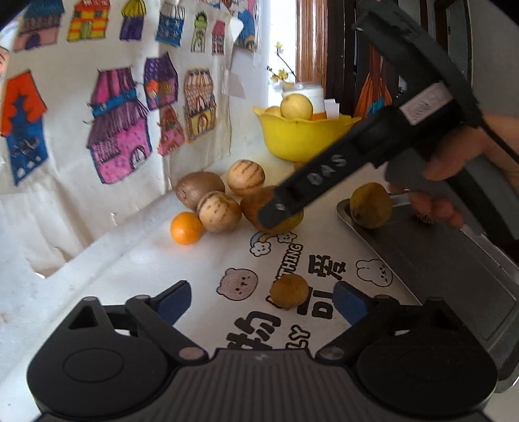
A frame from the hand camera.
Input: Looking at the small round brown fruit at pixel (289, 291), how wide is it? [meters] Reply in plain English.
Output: Measured across, the small round brown fruit at pixel (289, 291) comes to 0.030 m.
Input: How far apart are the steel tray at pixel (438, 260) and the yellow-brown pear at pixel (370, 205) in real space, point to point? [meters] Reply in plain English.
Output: The yellow-brown pear at pixel (370, 205) lies at a distance from the steel tray at pixel (438, 260) of about 0.108 m.
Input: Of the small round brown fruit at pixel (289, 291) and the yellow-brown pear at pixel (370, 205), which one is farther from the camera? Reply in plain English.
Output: Out of the yellow-brown pear at pixel (370, 205) and the small round brown fruit at pixel (289, 291), the one further from the camera is the yellow-brown pear.
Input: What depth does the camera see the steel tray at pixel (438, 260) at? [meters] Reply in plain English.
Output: The camera's distance to the steel tray at pixel (438, 260) comes out to 0.221 m.
